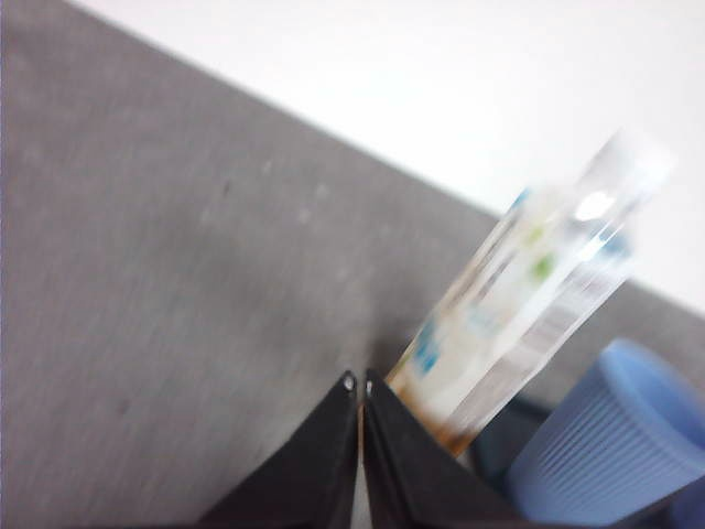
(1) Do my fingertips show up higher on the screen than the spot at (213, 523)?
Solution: yes
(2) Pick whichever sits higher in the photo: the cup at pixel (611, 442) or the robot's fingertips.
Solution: the robot's fingertips
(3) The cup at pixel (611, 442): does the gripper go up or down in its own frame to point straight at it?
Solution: down
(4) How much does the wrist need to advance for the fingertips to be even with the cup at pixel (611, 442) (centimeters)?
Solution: around 12.5cm
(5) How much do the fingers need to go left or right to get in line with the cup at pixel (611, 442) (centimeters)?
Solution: 14.0cm to the right
